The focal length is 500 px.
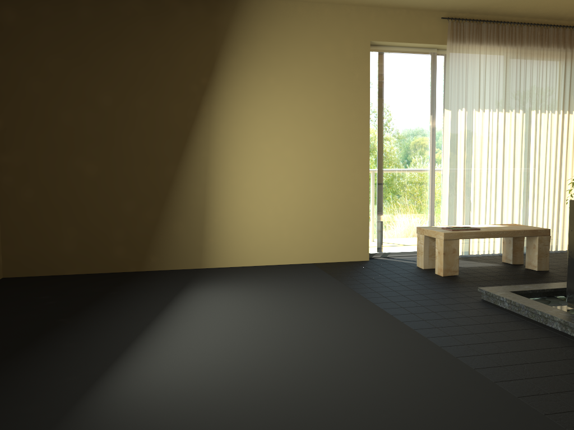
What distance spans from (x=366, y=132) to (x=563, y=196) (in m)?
2.53

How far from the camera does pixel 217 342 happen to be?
2.78m

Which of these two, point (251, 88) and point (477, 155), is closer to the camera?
point (251, 88)

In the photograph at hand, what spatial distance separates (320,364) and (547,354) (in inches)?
46.4

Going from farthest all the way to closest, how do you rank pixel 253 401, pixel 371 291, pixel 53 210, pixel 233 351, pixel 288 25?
1. pixel 288 25
2. pixel 53 210
3. pixel 371 291
4. pixel 233 351
5. pixel 253 401

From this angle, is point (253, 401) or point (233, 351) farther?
point (233, 351)

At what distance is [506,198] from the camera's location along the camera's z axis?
18.4 feet

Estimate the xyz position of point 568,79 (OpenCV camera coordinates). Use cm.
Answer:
(322, -147, 568)

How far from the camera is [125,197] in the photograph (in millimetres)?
4742

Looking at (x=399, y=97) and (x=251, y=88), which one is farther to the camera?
(x=399, y=97)

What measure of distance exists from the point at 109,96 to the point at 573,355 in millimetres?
4175

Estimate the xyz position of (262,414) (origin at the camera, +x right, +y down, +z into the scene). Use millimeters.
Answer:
(-95, 811, 1943)

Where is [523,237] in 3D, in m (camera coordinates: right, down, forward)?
(2.40, 0.30, 5.04)

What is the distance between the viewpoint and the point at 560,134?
5725 mm

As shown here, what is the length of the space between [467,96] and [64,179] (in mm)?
4232

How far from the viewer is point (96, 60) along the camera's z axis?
4607mm

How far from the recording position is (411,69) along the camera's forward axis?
216 inches

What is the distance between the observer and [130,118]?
4706 millimetres

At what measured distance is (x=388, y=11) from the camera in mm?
5198

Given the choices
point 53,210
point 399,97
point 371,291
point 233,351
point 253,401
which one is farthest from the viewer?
point 399,97

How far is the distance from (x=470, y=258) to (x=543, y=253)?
0.83 meters

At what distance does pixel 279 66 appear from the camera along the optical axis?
16.4 feet

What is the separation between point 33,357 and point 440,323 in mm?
2328
